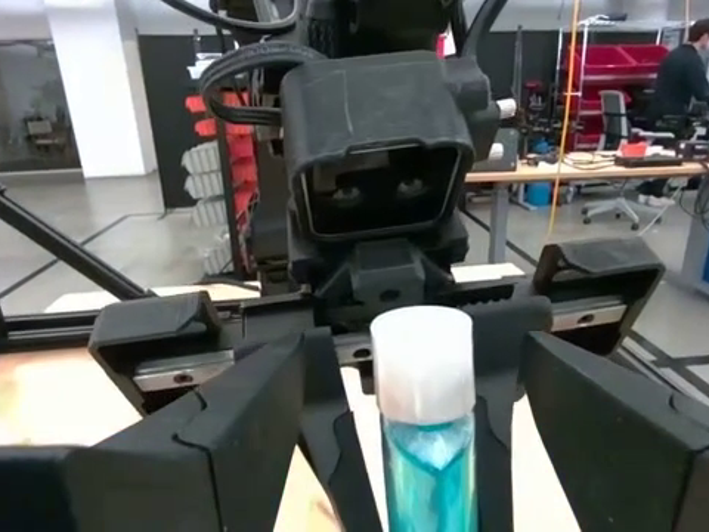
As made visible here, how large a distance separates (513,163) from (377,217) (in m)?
2.186

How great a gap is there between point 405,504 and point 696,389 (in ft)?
7.213

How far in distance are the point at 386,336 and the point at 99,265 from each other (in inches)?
22.28

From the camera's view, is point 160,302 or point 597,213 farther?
point 597,213

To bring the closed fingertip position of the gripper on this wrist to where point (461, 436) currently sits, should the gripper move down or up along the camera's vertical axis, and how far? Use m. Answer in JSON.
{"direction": "down", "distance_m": 0.018}

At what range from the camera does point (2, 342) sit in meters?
0.593

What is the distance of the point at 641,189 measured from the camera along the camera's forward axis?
160.03 inches

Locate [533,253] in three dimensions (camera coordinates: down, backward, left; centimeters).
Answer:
(-8.6, -323.0, -123.1)

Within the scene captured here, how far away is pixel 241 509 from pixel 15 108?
6293 millimetres

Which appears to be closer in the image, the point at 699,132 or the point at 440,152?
the point at 440,152

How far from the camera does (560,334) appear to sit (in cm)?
17.4

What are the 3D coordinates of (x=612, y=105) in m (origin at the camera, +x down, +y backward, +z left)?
(-1.252, -3.647, -2.013)

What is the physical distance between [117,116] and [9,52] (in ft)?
3.796

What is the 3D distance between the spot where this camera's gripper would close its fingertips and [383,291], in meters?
0.047

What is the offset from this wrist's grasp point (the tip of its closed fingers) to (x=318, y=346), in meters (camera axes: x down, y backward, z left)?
(0.004, -0.028, 0.024)

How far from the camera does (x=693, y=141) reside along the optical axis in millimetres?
2537

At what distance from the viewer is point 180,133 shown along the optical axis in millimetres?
4357

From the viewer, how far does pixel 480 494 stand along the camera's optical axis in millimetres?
123

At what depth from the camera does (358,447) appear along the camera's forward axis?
0.132 m

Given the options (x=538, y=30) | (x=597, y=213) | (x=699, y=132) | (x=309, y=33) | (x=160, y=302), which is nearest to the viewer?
(x=160, y=302)

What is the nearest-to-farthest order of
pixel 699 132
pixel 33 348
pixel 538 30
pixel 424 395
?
pixel 424 395
pixel 33 348
pixel 699 132
pixel 538 30

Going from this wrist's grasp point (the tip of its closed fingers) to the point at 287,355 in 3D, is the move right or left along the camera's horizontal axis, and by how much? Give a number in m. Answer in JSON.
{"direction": "left", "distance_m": 0.026}

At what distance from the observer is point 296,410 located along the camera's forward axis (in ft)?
0.311

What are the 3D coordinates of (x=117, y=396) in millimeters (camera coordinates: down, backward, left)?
(136, -499, 247)

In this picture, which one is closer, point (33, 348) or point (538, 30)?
point (33, 348)

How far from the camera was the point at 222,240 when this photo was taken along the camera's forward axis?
280.1 centimetres
